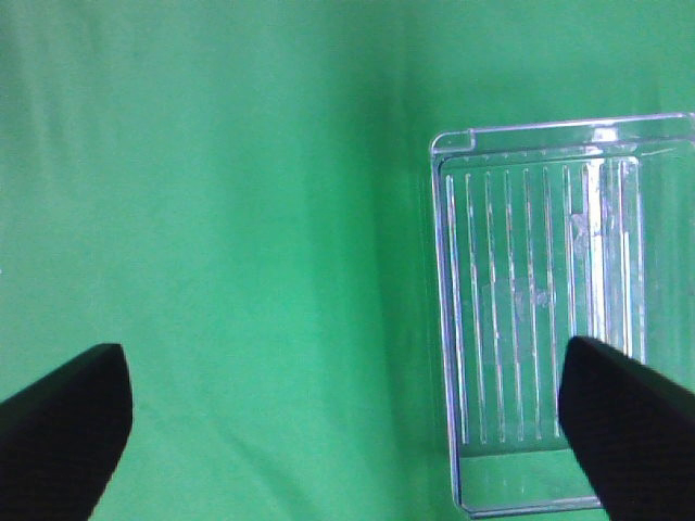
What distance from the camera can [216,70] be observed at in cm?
30.0

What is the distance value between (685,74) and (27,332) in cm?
40.4

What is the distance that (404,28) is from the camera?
302 mm

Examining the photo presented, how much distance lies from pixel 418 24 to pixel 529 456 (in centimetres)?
26.2

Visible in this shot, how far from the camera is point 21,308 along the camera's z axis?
1.011ft

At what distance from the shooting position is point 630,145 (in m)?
0.310

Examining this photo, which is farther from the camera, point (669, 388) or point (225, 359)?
point (225, 359)

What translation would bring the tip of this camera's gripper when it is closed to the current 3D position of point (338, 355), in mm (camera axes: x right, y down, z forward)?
(-4, 38, 196)

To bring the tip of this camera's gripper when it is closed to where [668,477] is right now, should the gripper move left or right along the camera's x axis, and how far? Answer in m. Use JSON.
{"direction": "right", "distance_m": 0.052}

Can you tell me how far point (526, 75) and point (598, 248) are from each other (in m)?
0.108

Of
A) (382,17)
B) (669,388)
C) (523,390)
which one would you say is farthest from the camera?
(523,390)

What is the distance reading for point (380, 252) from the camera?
312 millimetres

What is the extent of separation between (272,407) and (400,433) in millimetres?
78

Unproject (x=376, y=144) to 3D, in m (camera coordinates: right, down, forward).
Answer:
(0.018, -0.053, 0.307)

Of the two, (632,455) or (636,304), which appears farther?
(636,304)

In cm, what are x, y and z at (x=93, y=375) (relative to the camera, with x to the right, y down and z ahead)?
(-4.8, 2.7, 10.4)

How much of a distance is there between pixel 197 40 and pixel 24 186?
0.126 metres

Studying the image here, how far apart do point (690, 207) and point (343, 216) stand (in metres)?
0.202

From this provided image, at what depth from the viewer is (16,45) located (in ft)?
0.970

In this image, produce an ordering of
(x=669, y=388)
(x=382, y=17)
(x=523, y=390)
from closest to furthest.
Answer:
(x=669, y=388) < (x=382, y=17) < (x=523, y=390)

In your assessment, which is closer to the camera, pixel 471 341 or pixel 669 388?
pixel 669 388

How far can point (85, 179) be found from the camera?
0.303m

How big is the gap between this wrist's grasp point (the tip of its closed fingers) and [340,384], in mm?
205

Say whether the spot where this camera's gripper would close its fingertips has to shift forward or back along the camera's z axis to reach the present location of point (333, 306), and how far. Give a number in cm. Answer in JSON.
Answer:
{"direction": "forward", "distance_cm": 19.3}

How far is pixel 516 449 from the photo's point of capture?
0.325 m

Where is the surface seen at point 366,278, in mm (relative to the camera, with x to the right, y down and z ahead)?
(12, 24, 313)

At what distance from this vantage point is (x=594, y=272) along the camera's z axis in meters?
0.316
